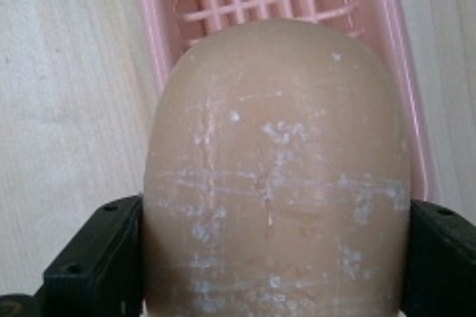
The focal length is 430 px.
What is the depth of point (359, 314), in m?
0.08
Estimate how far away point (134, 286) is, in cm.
8.5
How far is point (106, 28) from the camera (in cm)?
17.5
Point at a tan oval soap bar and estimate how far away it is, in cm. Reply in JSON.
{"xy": [277, 184], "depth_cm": 7.6}
